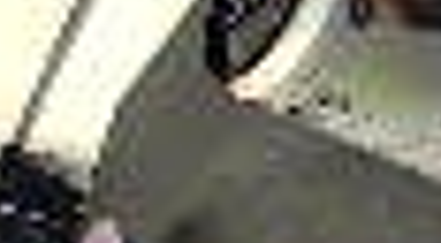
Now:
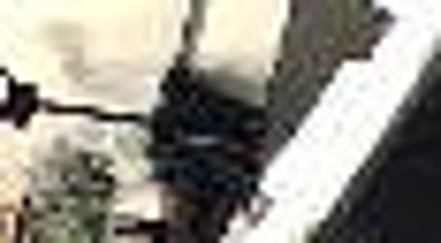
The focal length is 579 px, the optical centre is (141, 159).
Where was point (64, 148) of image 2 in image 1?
out of view
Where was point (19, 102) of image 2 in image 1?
out of view
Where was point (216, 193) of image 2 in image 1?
out of view
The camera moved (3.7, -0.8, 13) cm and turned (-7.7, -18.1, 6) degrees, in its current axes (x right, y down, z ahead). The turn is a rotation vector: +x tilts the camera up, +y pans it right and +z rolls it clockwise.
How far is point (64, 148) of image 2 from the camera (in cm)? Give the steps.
Same point in image 1: out of view, so can't triangulate
Estimated depth ≈ 161.7 cm
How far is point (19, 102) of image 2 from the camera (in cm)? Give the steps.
Same point in image 1: out of view, so can't triangulate
Estimated depth ≈ 122.7 cm
